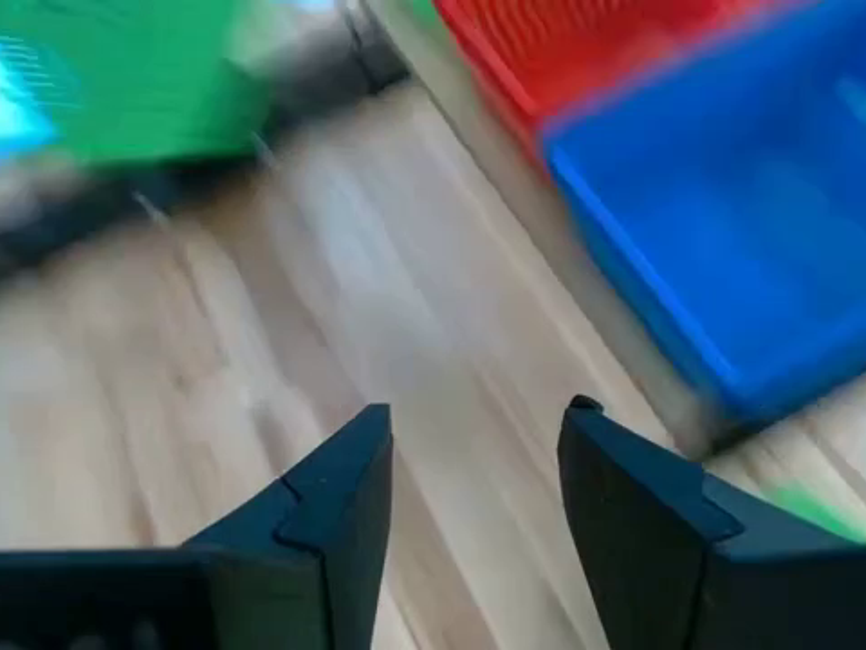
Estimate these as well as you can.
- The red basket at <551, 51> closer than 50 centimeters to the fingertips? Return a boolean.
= True
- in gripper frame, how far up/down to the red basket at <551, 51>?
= Up by 8.7 centimeters
